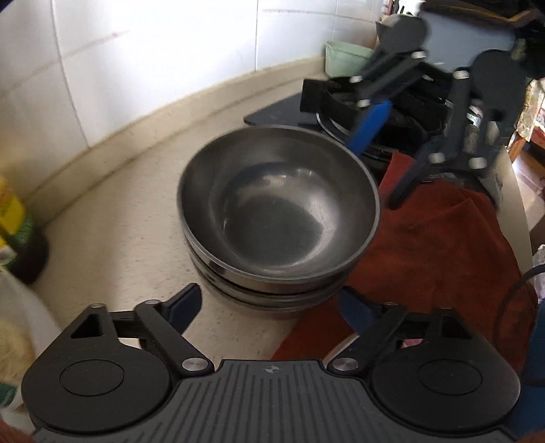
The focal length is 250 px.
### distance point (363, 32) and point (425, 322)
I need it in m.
Straight line: 0.968 m.

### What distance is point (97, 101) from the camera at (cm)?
Point (97, 101) sits about 22.0 cm away.

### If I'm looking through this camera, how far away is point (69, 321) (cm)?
Approximately 15.8 cm.

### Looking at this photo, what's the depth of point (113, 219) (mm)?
Roughly 231 mm from the viewpoint.

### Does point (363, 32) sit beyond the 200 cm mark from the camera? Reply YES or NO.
NO

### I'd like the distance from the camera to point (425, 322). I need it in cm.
About 7.6 cm.

